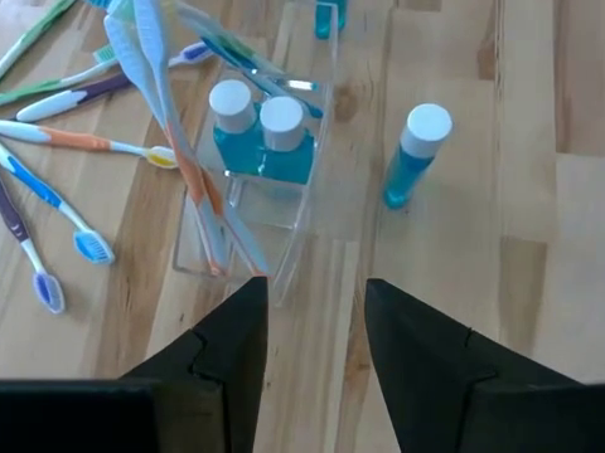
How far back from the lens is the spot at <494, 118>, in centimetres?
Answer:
32.6 centimetres
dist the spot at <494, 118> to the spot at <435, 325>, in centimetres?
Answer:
29.6 centimetres
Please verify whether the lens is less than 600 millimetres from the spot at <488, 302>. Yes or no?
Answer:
yes
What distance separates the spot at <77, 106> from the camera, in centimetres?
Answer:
32.9 centimetres
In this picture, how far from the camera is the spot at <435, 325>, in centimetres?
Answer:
7.8 centimetres
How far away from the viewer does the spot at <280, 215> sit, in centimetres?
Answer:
30.0 centimetres
